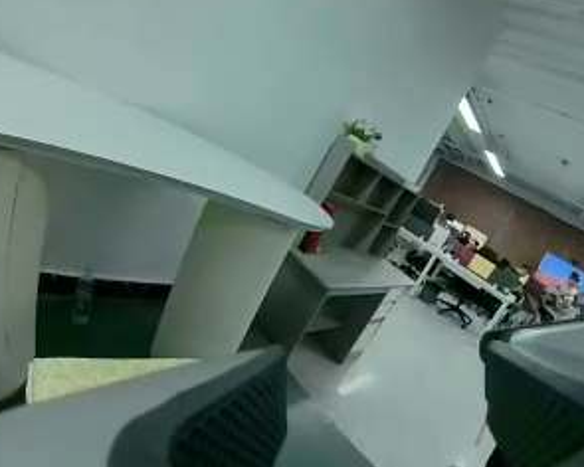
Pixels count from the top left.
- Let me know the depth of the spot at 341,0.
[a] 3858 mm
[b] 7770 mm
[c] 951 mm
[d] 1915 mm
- [c]
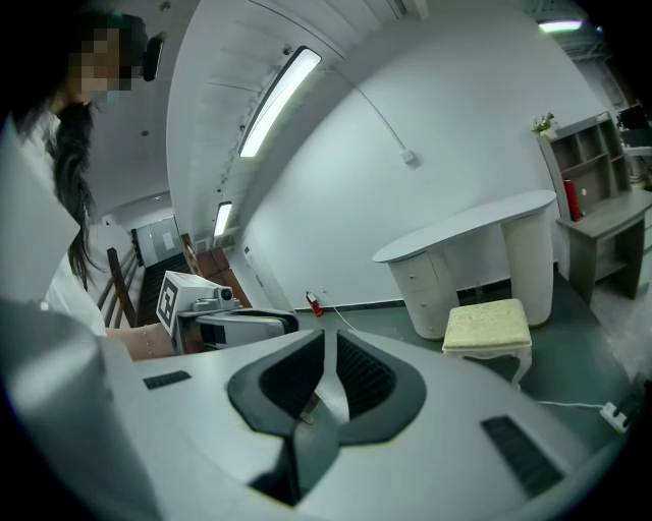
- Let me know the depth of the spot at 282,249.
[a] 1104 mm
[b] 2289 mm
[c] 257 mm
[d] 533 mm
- [b]
